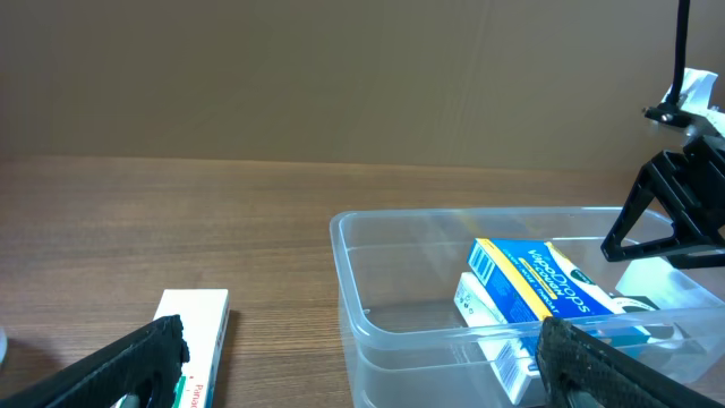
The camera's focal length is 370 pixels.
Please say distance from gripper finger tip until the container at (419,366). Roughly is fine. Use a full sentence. The gap from the gripper tips to the container is around 14 cm.
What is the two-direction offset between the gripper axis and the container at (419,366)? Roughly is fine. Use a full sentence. It's 3 cm to the right and 11 cm down in the gripper's frame.
